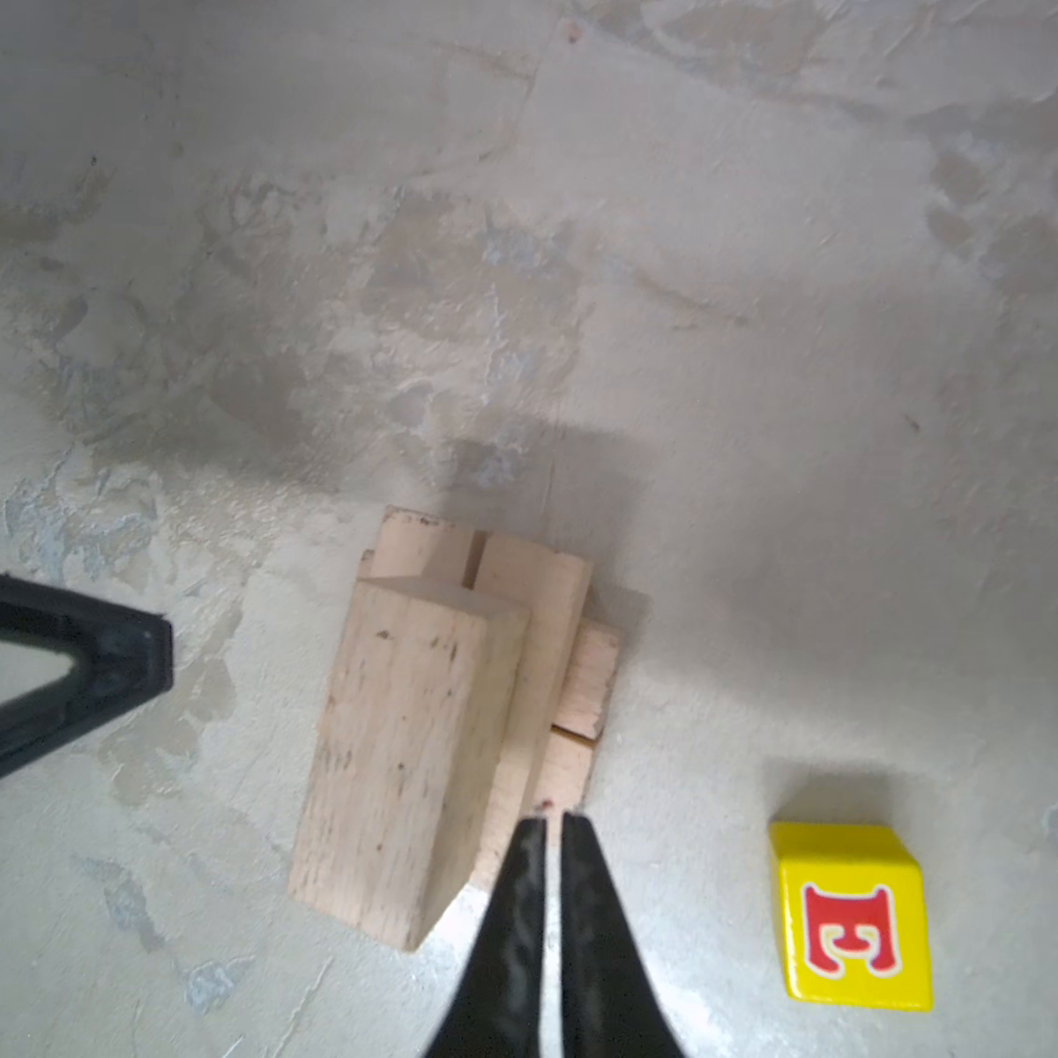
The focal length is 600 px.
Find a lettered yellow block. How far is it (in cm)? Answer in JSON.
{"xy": [853, 915], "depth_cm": 12.7}
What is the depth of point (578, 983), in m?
0.06
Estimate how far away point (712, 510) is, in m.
0.16
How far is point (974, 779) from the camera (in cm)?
14.0
